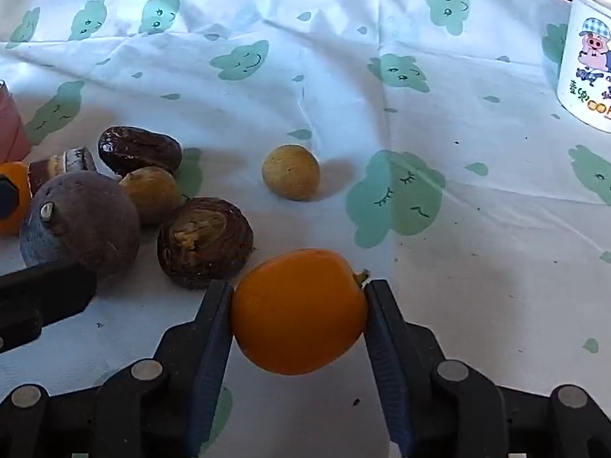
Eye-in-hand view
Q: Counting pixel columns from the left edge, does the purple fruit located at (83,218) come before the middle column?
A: yes
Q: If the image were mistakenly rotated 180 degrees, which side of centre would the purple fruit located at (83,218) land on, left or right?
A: right
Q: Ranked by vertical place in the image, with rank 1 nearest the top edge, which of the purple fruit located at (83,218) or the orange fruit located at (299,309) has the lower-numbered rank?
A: the purple fruit
